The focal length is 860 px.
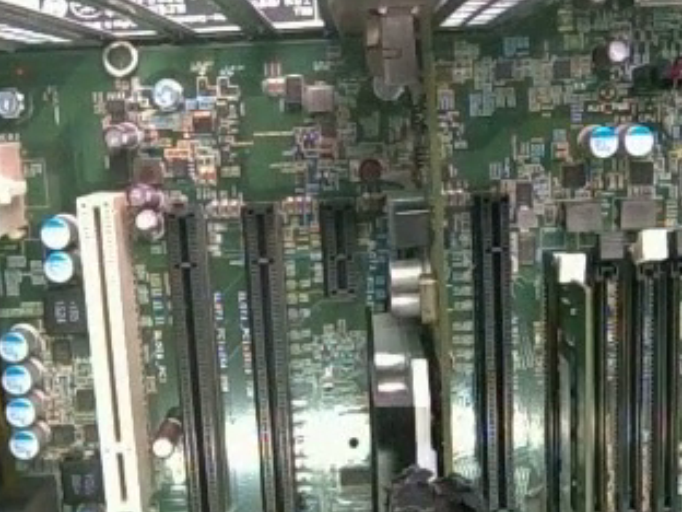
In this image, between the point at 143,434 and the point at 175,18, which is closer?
the point at 175,18

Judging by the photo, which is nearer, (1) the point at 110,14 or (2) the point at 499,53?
(1) the point at 110,14

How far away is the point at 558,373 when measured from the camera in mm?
238

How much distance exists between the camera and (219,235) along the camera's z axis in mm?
235

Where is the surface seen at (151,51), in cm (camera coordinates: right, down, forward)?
(-4.9, -5.4, 22.8)

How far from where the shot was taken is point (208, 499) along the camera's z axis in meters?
0.245

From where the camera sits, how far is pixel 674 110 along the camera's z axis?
0.745ft

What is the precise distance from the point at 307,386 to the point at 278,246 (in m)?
0.040

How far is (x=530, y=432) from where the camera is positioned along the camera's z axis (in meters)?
0.240

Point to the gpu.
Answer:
(396, 340)

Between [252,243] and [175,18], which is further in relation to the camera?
[252,243]

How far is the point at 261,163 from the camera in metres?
0.232

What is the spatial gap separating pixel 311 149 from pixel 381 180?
20mm

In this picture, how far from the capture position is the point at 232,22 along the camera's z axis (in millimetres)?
204

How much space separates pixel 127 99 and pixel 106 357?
68 mm

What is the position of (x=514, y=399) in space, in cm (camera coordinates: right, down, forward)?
(4.9, 4.0, 23.9)

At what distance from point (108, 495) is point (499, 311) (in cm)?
11.6

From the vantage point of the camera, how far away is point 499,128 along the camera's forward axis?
22.9 centimetres
